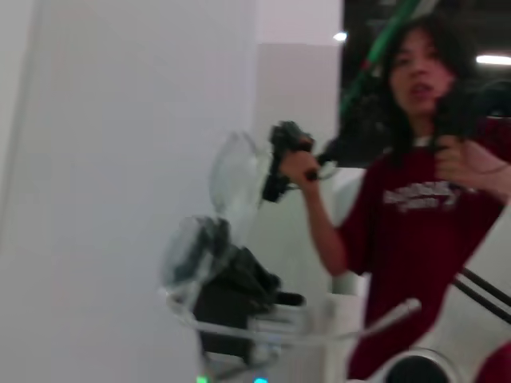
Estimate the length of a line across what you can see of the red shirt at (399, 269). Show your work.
Actual span ≈ 26.4 cm
Endpoints: (340, 234), (443, 296)
Span in the image = √((443 − 340)² + (296 − 234)²) = 120 px
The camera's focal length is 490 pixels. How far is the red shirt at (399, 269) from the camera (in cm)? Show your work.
Depth = focal length × actual span / span in the image = 490 × 26.4 / 120 = 107.8 cm
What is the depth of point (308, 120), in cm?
173.3
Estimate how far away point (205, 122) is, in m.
0.782
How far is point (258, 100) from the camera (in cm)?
173.8
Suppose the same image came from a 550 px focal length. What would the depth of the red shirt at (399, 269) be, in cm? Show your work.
Depth = focal length × actual span / span in the image = 550 × 26.4 / 120 = 121.0 cm
